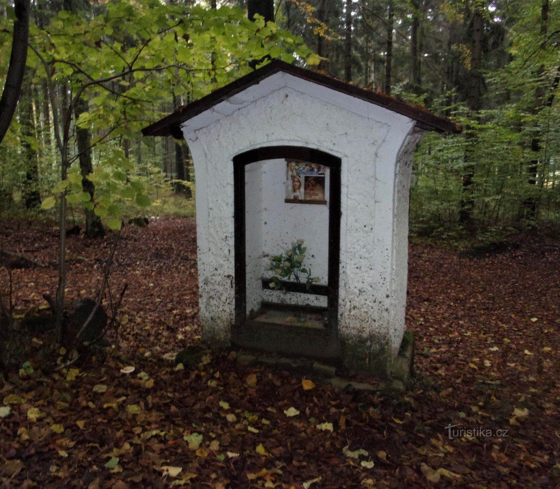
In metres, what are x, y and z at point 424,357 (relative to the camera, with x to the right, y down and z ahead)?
(2.06, 1.61, 5.92)

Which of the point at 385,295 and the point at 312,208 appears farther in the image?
the point at 312,208

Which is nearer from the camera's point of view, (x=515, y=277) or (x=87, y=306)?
(x=87, y=306)

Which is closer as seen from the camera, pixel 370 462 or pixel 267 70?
pixel 370 462

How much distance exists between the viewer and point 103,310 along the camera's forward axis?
476cm

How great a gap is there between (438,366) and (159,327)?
155 inches

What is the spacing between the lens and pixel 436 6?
18766mm

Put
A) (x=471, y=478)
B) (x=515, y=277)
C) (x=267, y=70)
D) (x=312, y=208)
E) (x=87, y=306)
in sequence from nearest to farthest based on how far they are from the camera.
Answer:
1. (x=471, y=478)
2. (x=267, y=70)
3. (x=87, y=306)
4. (x=312, y=208)
5. (x=515, y=277)

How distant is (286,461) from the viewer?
3.23m

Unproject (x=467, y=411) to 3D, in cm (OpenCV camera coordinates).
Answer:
(199, 177, 441)

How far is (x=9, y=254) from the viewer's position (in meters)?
8.20

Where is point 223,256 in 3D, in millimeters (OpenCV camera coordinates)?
(-650, 135, 4789)

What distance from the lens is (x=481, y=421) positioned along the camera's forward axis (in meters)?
4.21

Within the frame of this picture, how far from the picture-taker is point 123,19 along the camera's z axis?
415 centimetres

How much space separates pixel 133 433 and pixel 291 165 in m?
3.59

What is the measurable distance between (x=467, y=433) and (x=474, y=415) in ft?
1.39

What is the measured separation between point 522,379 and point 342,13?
15745 mm

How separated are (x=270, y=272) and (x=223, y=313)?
1.03 meters

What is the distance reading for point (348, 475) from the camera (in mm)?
3127

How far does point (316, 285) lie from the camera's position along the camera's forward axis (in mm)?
5633

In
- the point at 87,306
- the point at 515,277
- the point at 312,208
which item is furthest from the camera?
the point at 515,277

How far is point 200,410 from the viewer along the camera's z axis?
12.4 ft

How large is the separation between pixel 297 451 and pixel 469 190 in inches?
433
